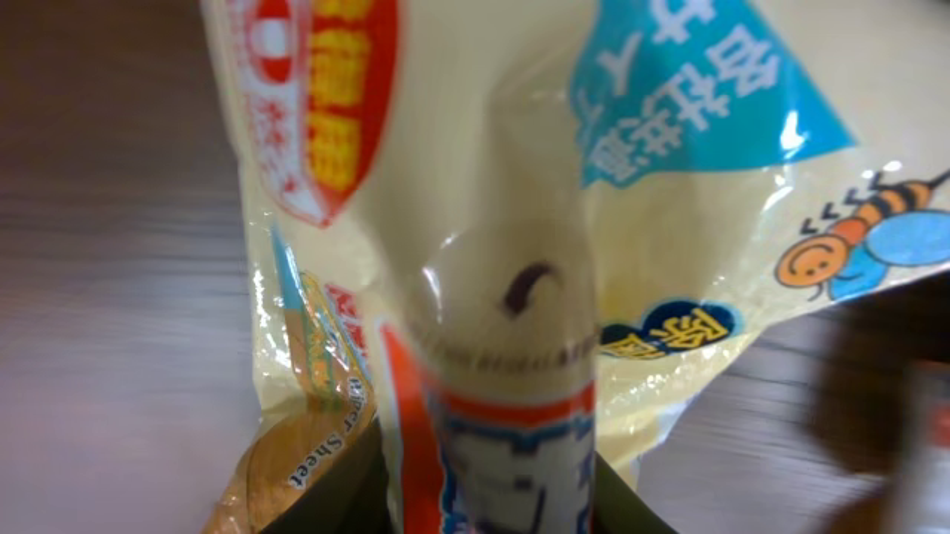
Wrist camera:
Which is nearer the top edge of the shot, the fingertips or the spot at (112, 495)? the fingertips
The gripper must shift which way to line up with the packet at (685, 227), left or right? right
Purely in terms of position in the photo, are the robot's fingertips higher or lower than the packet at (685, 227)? lower
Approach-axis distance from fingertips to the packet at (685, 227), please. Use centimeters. 2.9
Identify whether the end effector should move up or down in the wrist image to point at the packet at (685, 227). up
